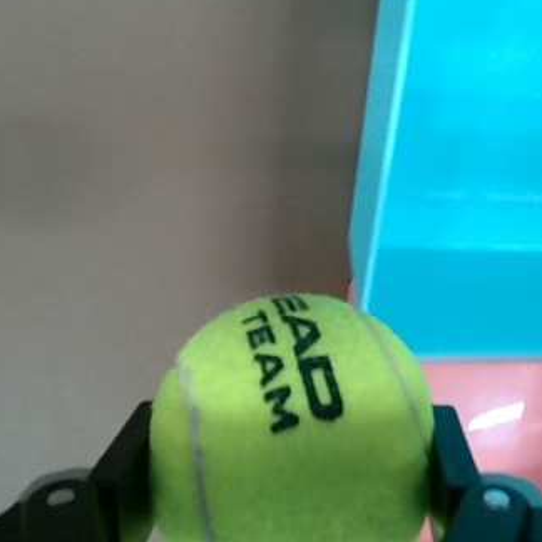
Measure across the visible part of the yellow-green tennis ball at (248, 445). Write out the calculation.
Physical size ~ 6.0 cm
Endpoints: (151, 445), (429, 445)
Apparent size = 429 - 151 = 278 px
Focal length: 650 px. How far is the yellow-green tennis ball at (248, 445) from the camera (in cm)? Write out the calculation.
Distance = focal length * physical size / apparent size = 650 * 6.0 / 278 = 14.0 cm
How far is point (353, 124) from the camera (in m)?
0.396
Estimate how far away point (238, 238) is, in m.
0.422
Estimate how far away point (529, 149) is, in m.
0.420
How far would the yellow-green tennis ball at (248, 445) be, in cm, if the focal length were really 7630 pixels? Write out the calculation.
Distance = focal length * physical size / apparent size = 7630 * 6.0 / 278 = 164.7 cm
